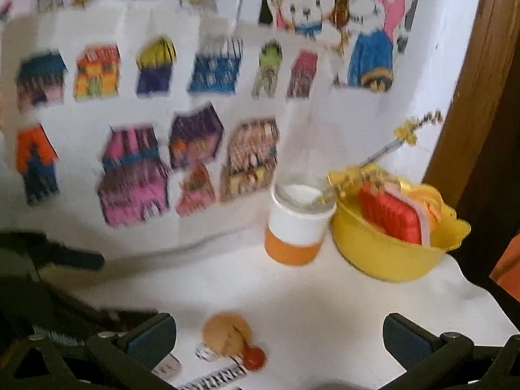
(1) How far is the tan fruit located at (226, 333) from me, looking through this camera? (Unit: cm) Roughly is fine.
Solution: around 29 centimetres
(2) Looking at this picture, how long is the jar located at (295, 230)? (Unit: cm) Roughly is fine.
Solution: around 12 centimetres
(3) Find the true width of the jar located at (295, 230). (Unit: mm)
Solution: around 76 millimetres
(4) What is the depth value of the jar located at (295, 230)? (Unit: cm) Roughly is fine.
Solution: around 39 centimetres
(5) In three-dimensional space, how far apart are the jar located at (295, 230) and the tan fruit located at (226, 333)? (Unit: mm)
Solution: around 159 millimetres
